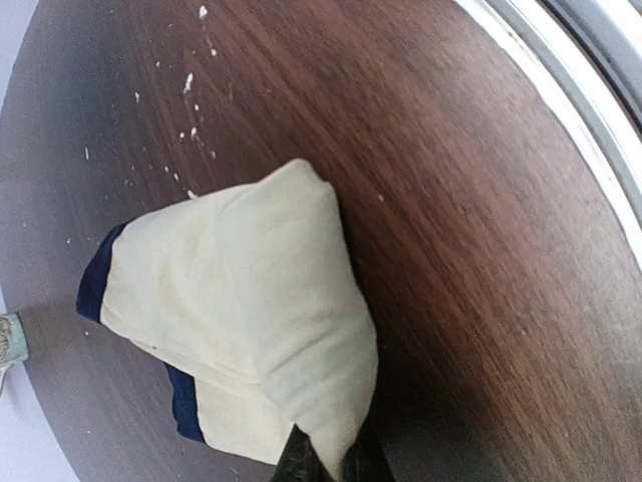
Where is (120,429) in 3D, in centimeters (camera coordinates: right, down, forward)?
(-15.7, 13.4, 19.7)

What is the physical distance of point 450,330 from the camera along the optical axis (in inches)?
3.34

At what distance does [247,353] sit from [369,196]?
57 millimetres

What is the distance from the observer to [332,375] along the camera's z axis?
7.4 cm

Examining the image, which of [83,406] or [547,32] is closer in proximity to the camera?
[547,32]

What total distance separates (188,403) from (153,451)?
0.101m

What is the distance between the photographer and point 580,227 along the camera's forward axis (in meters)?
0.066

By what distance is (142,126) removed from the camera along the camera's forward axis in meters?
0.134

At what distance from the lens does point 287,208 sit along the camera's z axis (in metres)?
0.082

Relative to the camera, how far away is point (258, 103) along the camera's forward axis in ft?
0.338

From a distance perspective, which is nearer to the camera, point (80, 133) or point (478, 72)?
point (478, 72)

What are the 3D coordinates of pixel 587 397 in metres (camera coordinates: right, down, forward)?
(0.070, 0.040, 0.068)

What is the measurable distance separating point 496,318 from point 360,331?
36 mm

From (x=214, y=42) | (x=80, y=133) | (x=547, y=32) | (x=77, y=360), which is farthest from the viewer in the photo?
(x=77, y=360)

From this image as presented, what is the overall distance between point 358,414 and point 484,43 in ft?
0.322

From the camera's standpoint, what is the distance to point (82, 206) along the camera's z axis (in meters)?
0.173

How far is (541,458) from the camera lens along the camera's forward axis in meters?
0.075

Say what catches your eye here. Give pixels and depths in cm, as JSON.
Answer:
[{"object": "cloth", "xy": [241, 300], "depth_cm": 8.1}]
